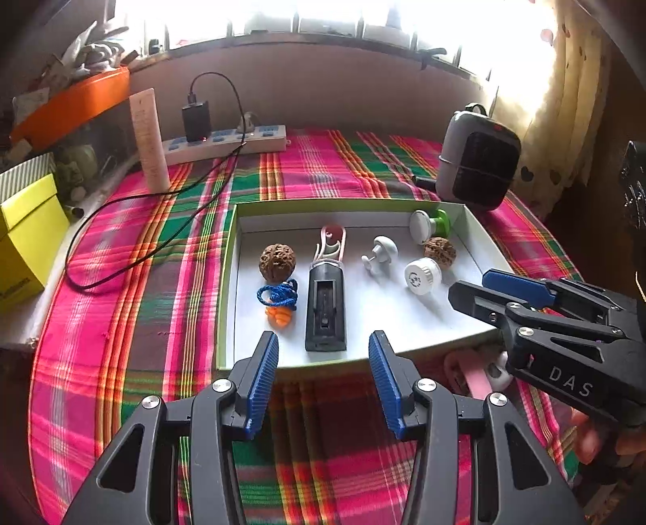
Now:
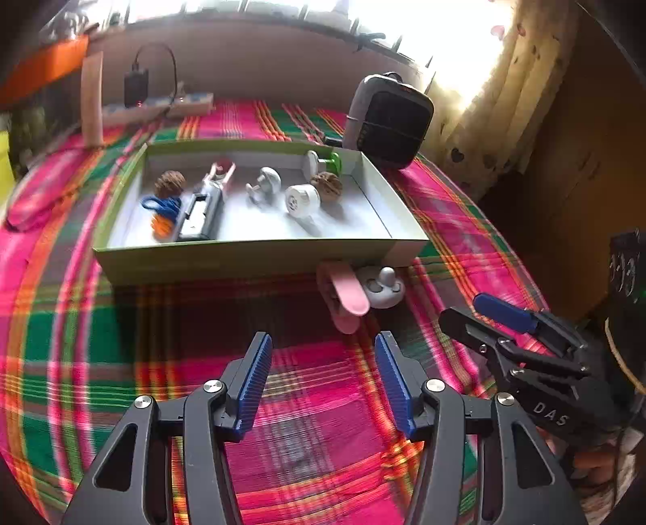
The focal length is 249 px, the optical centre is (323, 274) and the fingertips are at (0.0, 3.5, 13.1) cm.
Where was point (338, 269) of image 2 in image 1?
[466, 359]
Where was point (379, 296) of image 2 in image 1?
[498, 381]
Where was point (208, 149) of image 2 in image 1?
[308, 209]
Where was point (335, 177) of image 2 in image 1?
[449, 244]
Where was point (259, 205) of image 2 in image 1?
[377, 279]
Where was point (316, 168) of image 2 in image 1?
[428, 231]
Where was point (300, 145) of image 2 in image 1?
[404, 200]
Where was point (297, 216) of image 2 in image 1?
[419, 293]
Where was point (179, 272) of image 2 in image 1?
[318, 377]
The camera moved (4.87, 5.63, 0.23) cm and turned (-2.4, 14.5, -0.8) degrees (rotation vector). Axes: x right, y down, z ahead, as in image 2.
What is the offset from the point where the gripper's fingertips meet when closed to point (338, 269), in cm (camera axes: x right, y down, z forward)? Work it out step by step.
Match in image 1: (466, 359)
Lens distortion: too large to triangulate
Depth ~ 16.1 cm
Right of the camera = (x - centre x) * depth / focal length = (338 - 323) * 16.1 / 249 = 1.0 cm
Down from the camera = (y - centre y) * depth / focal length = (269 - 274) * 16.1 / 249 = -0.3 cm
Offset = (right, down, depth) - fingertips = (1.0, -0.3, 16.1) - (0.0, 3.5, 13.1) = (1.0, -3.8, 3.0) cm
Would closing now pinch that exact spot? no
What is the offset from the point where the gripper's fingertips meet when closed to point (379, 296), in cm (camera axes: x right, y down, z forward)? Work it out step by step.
Match in image 1: (498, 381)
Lens distortion: too large to triangulate
Depth ~ 15.9 cm
Right of the camera ~ 3.7 cm
Down from the camera ~ 1.5 cm
Offset = (right, down, depth) - fingertips = (3.7, 1.5, 15.9) - (0.0, 3.5, 13.1) = (3.7, -2.0, 2.8) cm
Would closing now pinch that exact spot? no
